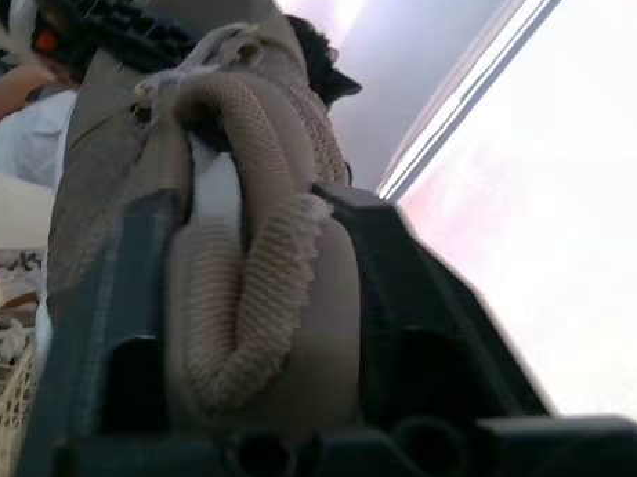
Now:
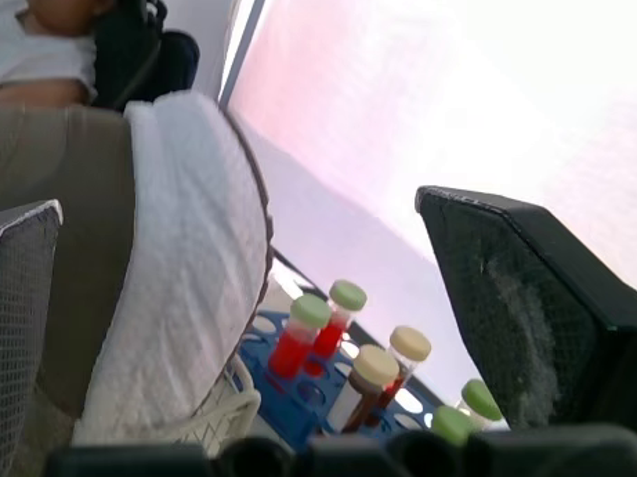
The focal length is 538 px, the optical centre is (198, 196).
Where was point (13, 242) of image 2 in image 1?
on the gripper
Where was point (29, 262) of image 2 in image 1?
on the gripper
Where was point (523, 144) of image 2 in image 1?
out of view
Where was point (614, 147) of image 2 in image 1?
out of view
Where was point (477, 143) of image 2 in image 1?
out of view
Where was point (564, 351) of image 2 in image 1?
on the gripper
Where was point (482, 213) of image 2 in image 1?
on the gripper
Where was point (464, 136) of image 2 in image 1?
out of view
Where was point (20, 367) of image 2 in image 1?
on the gripper
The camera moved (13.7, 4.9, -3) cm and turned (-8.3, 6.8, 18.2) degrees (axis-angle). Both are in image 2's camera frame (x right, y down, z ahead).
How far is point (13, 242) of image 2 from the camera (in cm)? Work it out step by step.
Same point in image 1: it moves with the camera, so can't triangulate
Estimated depth ≈ 8.3 cm
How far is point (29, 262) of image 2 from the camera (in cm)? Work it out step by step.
Same point in image 1: it moves with the camera, so can't triangulate
Estimated depth ≈ 9.0 cm
